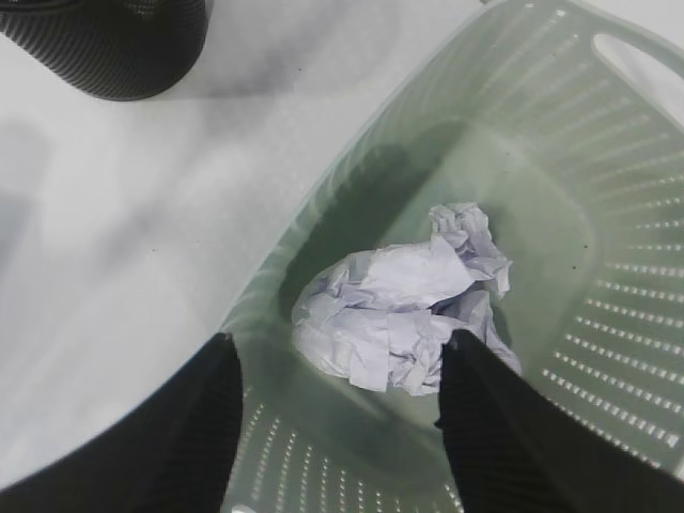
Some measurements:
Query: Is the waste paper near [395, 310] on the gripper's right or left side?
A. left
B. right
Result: B.
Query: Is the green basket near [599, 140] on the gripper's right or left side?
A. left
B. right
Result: B.
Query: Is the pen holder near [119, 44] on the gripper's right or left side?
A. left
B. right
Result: A.
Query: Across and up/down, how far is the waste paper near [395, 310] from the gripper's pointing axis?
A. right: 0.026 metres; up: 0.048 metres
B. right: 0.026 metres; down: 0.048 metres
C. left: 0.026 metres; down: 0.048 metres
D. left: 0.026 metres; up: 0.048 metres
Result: B.
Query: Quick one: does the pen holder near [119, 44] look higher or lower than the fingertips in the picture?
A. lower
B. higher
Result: B.
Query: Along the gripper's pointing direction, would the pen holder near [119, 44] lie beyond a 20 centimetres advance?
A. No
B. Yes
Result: A.
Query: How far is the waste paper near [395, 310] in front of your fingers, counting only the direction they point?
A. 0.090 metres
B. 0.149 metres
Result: A.
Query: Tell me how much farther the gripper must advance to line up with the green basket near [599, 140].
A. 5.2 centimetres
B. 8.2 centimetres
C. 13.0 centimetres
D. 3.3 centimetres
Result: C.
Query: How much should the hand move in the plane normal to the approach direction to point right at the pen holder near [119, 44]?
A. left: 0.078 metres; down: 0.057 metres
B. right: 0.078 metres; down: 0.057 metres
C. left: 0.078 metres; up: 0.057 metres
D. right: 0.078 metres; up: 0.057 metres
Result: C.
